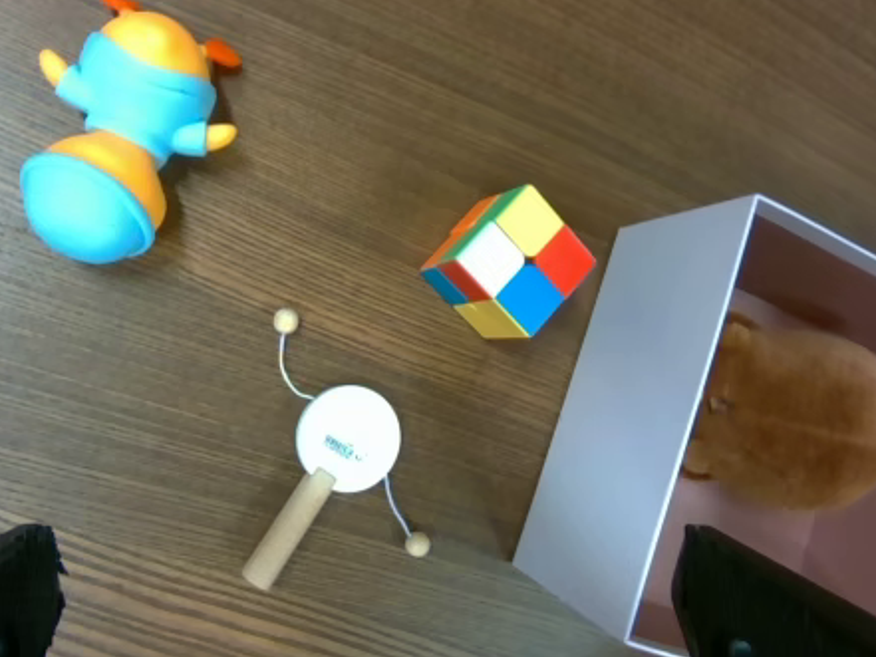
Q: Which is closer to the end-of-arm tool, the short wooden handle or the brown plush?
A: short wooden handle
